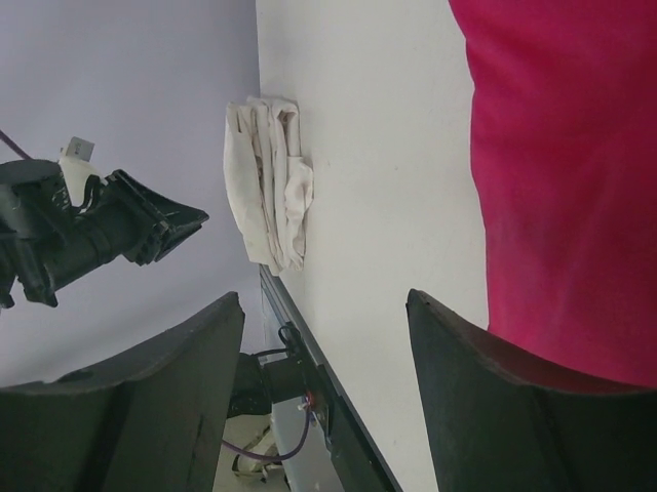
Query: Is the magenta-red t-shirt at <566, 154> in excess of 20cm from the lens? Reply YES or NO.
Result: NO
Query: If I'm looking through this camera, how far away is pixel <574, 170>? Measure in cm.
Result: 14cm
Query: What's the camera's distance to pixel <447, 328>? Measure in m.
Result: 0.10m
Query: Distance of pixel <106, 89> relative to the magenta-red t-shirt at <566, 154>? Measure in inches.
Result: 27in
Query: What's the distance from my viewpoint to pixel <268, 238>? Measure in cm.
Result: 57cm
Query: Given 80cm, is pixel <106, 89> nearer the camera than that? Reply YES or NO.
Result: YES
